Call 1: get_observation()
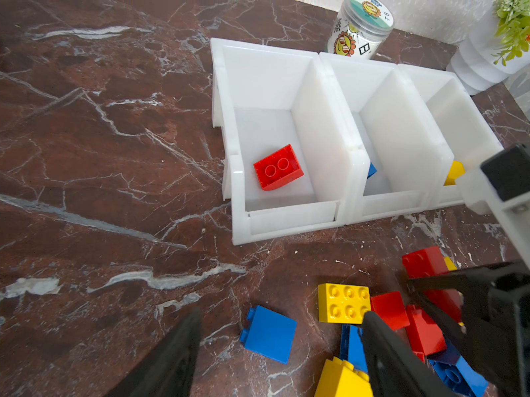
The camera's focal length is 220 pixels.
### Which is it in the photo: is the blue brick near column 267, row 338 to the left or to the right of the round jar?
left

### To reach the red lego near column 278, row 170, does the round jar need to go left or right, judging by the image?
left

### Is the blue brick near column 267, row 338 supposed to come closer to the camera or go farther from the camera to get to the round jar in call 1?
farther

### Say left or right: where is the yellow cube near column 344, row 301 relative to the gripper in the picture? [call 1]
right

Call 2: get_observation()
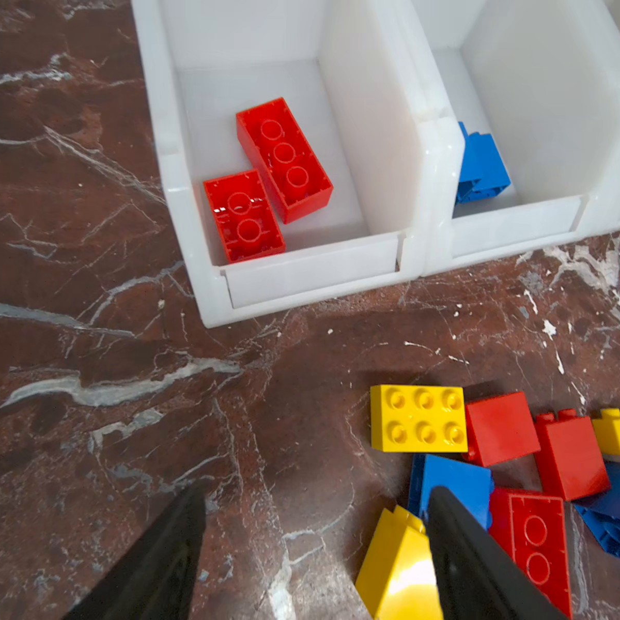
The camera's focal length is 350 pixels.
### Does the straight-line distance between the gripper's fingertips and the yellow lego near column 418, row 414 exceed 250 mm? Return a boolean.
false

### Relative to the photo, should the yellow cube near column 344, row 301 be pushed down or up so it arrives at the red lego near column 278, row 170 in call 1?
up

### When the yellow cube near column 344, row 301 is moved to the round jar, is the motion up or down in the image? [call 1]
up

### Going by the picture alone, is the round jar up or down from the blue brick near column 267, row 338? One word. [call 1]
up

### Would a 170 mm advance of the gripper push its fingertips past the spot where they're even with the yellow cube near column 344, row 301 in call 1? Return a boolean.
true

